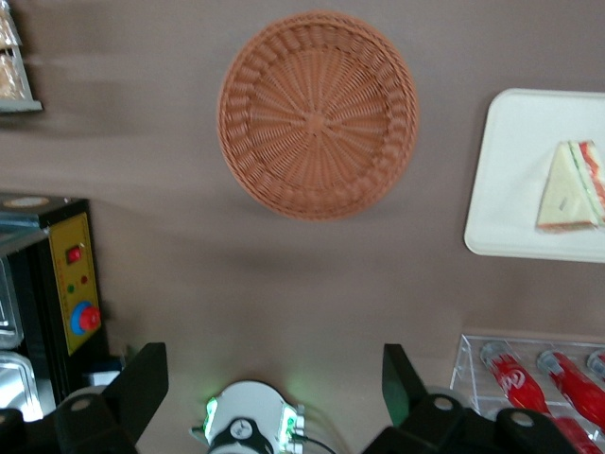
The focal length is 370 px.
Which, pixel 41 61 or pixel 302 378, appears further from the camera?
pixel 302 378

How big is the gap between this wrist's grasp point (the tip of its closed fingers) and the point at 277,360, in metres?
0.602

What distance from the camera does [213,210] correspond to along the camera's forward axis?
64.2 cm

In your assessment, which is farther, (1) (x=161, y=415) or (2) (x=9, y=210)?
(1) (x=161, y=415)

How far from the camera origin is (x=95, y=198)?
64.6 centimetres

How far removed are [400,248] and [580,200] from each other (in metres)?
0.298

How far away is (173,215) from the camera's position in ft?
2.127

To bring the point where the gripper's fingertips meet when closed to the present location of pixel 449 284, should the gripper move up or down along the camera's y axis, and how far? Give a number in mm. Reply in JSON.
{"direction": "down", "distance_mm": 41}

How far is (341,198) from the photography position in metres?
0.590

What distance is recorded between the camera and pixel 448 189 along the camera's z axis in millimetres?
605

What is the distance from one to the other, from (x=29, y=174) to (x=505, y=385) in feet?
2.908

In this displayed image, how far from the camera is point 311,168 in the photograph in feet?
1.962

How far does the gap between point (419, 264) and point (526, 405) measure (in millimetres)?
267

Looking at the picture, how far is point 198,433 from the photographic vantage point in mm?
782

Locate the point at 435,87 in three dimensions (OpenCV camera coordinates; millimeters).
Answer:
(199, -221, 558)

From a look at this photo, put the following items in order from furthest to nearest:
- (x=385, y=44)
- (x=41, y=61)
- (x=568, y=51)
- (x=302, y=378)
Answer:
1. (x=302, y=378)
2. (x=41, y=61)
3. (x=568, y=51)
4. (x=385, y=44)

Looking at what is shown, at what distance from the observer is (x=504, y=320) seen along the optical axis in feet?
2.204

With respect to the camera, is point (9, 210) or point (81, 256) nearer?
point (9, 210)

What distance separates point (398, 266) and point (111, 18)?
0.611m

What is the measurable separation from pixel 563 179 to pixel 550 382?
383 mm

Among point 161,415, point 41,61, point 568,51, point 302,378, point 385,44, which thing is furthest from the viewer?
point 161,415

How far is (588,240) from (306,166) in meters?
0.491

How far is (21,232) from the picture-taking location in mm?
520

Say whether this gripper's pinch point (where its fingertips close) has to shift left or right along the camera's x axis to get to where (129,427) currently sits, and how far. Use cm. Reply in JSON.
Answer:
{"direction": "left", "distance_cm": 4.4}

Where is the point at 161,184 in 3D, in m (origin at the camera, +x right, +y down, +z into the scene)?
(-0.249, -0.081, 0.632)

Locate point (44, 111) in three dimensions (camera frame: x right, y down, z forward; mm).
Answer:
(-432, -200, 605)

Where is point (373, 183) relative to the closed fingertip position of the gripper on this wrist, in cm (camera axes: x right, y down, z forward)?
(11.9, -12.7, 40.8)
